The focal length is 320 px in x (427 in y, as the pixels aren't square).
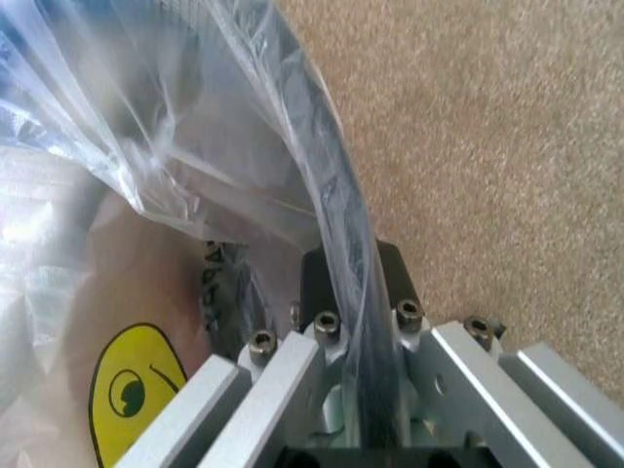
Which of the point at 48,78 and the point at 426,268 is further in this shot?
the point at 426,268

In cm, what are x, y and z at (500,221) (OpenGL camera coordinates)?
(15.9, 0.9, -26.0)

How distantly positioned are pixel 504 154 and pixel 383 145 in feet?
0.332

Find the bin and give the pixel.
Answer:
[337, 229]

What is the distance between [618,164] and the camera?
0.225 metres

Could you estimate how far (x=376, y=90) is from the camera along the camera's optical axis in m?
0.305

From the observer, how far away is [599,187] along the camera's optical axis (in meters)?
0.230

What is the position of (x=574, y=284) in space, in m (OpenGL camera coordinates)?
(0.202, -0.027, -0.236)

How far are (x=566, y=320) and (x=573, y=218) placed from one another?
0.191 feet

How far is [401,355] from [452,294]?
214mm

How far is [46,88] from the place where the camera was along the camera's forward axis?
139 millimetres

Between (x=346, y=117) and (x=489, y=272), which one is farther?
(x=346, y=117)

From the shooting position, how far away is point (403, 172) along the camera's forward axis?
29.6cm

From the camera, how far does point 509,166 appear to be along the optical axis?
0.841ft

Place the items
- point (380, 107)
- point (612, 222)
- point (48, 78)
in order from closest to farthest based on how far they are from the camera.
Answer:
point (48, 78) → point (612, 222) → point (380, 107)

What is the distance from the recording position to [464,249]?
273 mm

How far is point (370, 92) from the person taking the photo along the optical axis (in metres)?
0.308

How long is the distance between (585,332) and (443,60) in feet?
0.648
